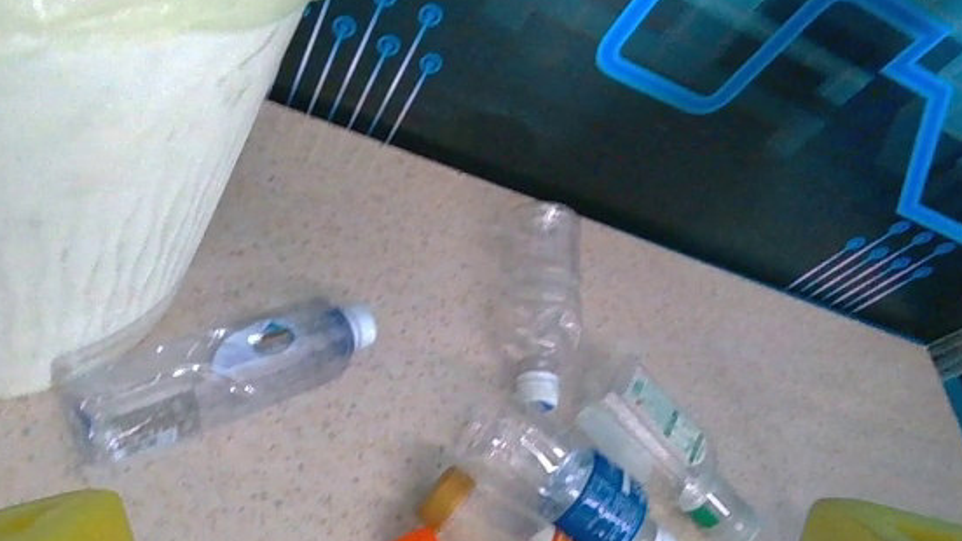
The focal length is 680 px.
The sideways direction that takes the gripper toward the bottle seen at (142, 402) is left.
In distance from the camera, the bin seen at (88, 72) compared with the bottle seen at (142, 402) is closer.
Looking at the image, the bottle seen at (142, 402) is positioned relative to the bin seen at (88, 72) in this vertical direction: down.
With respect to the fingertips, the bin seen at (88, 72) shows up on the left side of the frame.
